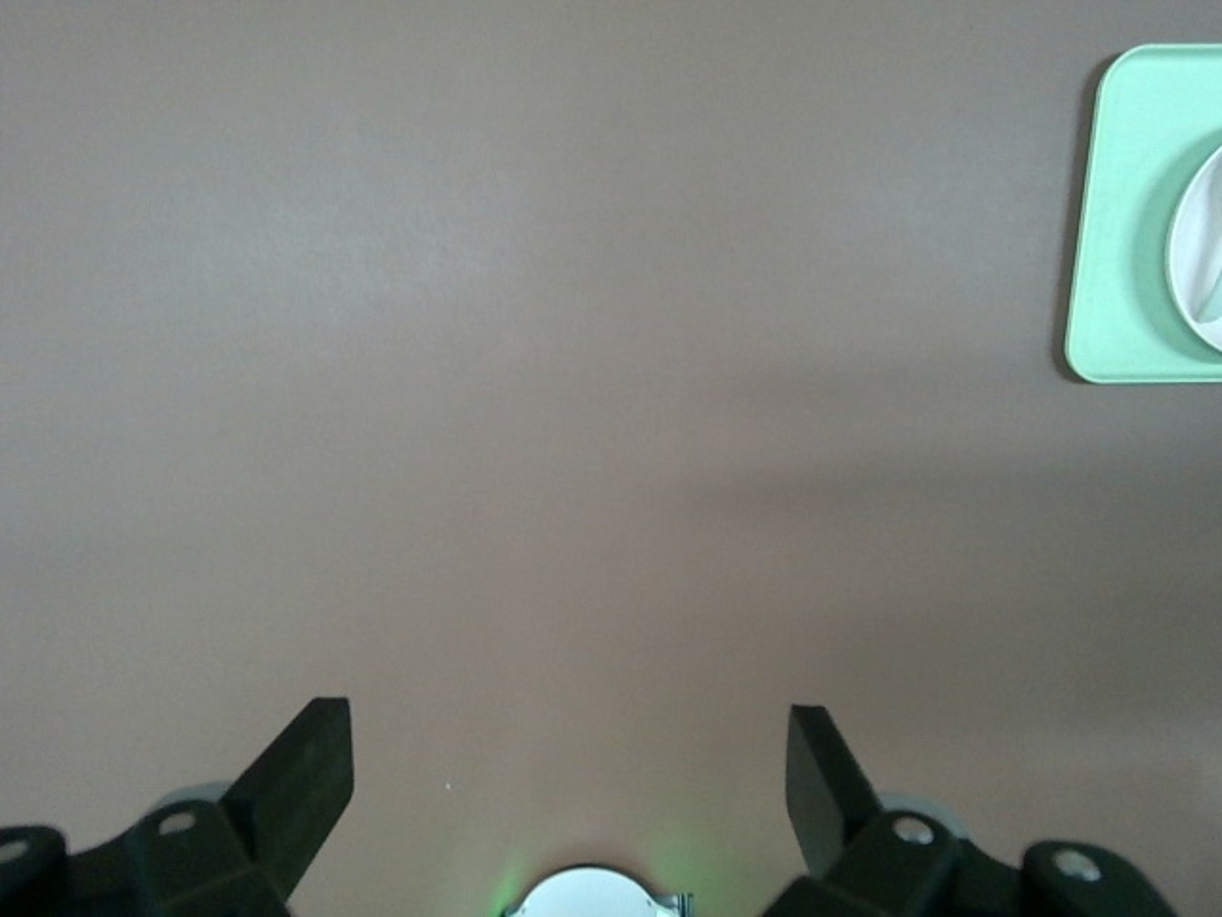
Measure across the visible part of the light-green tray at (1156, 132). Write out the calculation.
Real span ≈ 26.8 cm
Opposite edges: (1143, 46), (1143, 381)
Apparent span = 381 − 46 = 335 px
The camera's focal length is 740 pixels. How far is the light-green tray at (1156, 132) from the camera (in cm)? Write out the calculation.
Distance = focal length × real span / apparent span = 740 × 26.8 / 335 = 59.2 cm
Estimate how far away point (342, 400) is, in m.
0.634
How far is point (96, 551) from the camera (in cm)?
65.8
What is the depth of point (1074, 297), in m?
0.624
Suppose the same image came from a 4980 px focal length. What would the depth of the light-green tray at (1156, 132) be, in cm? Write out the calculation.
Distance = focal length × real span / apparent span = 4980 × 26.8 / 335 = 398.4 cm
